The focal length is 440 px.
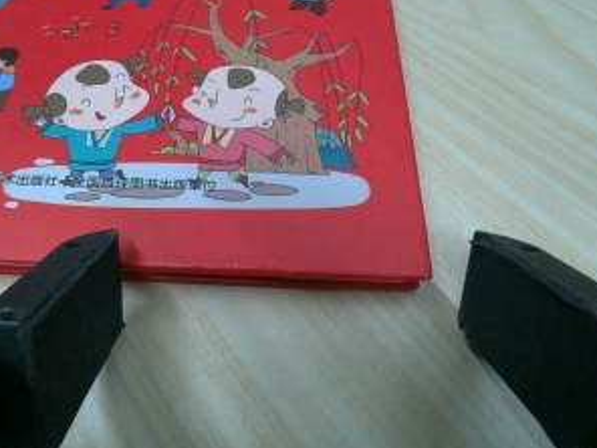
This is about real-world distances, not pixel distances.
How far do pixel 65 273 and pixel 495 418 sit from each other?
0.090 meters

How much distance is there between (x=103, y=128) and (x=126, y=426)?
0.067 metres

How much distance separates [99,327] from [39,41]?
8.9 centimetres

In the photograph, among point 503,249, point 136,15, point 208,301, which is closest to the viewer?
point 503,249

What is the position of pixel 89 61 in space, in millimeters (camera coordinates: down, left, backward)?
(-44, 56, -111)

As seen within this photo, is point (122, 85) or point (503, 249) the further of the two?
point (122, 85)

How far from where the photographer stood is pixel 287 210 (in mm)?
93

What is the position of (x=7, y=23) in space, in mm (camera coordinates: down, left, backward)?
(-59, 85, -118)

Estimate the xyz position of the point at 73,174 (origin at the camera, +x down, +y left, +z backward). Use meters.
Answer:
(-0.011, 0.050, -0.092)

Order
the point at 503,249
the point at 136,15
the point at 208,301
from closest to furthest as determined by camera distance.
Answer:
the point at 503,249, the point at 208,301, the point at 136,15

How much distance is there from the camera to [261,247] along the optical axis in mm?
89

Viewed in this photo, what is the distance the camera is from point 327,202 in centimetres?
9.5

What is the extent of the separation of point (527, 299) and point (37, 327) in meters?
0.073

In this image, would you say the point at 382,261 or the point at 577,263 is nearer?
the point at 382,261

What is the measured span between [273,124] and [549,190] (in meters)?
0.078

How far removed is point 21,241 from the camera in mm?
84

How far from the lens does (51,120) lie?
0.098 m

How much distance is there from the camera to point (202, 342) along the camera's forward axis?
0.098 metres

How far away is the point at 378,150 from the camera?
0.102 m

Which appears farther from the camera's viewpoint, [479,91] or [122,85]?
[479,91]

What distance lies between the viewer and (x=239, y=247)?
0.089 meters

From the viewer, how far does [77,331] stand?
0.216 feet

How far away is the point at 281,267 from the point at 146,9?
0.092 m
